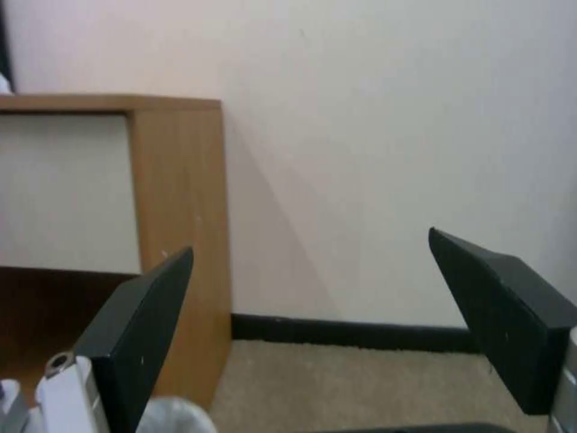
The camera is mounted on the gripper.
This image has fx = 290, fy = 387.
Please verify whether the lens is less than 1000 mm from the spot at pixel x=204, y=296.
Yep.
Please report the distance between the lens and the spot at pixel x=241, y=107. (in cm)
That's 66.1 cm.
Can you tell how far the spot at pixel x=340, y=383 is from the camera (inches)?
25.0 in.
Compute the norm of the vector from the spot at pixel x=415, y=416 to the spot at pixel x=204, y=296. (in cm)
Close to 44.5 cm.
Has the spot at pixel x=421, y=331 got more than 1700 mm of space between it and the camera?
Nope.
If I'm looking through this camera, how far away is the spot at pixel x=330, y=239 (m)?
The depth is 0.715 m.
